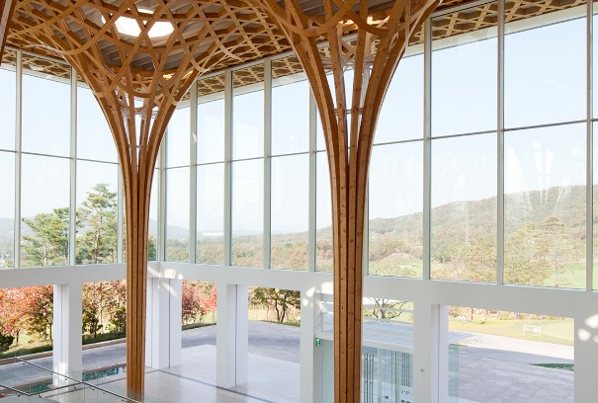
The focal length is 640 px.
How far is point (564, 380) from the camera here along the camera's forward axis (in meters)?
27.1

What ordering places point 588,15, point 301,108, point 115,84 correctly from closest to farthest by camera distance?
point 588,15
point 115,84
point 301,108

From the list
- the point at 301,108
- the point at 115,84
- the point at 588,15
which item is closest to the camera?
the point at 588,15

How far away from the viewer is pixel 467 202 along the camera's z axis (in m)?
19.4

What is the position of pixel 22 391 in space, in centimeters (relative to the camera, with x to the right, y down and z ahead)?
(-556, 381, 1294)

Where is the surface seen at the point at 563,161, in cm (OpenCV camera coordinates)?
(720, -110, 1763)

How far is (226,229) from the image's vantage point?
87.2 feet

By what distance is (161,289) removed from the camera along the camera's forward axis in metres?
29.3

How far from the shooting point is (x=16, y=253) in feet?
80.6

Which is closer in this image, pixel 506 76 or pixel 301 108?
pixel 506 76

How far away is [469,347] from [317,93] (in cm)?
1818

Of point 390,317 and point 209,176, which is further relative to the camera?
point 209,176

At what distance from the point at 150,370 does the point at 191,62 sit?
46.5 feet

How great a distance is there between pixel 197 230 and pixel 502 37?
50.4ft

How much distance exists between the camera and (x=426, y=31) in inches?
801

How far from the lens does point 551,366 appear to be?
27.7 meters

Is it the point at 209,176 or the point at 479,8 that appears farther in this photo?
the point at 209,176

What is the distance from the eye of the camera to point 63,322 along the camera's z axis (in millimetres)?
25597

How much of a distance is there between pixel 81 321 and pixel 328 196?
452 inches

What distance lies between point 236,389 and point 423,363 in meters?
8.69

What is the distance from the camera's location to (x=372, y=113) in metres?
15.1

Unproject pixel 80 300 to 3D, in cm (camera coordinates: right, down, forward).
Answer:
(-884, 400, 2591)

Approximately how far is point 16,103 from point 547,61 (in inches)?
770
